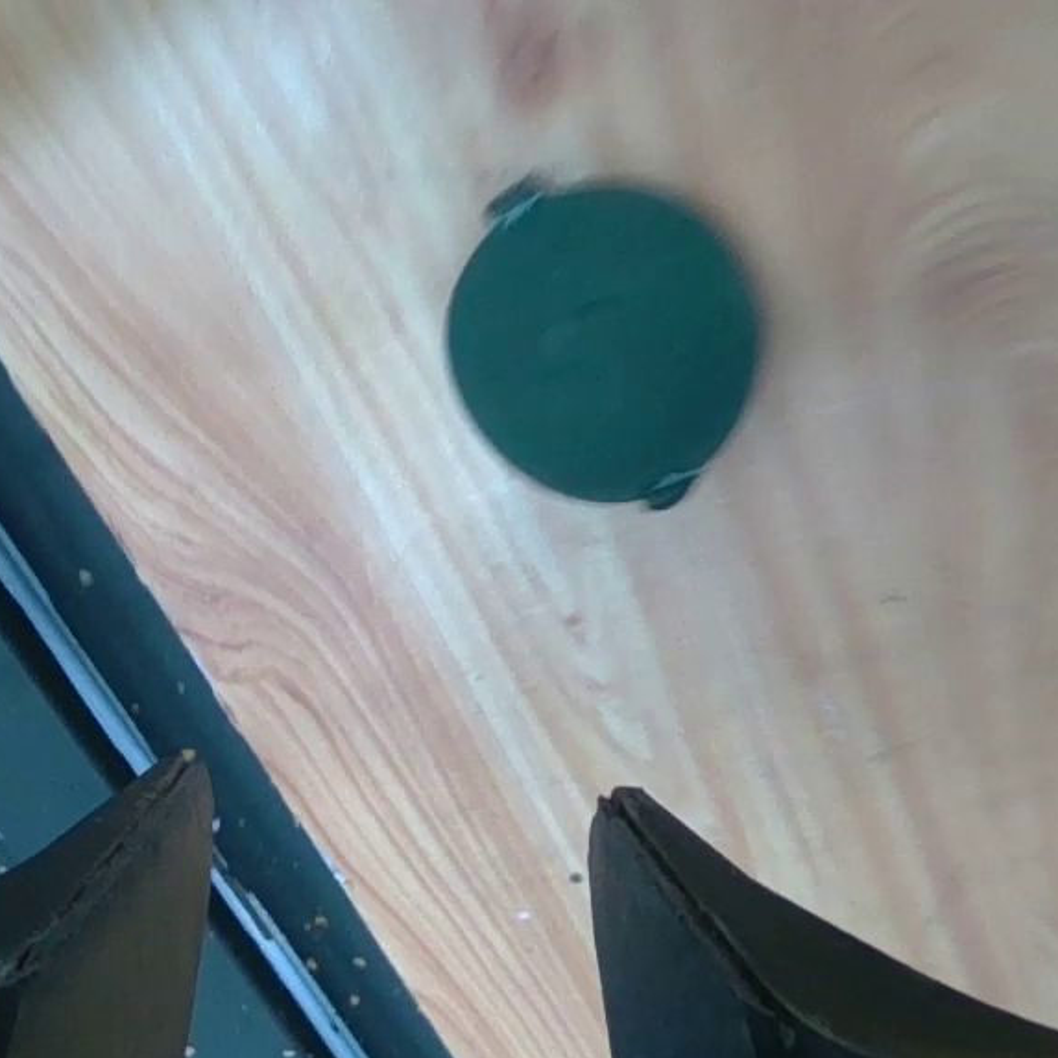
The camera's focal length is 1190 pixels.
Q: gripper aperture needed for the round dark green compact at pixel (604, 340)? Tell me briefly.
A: Best guess: 5.2 centimetres.
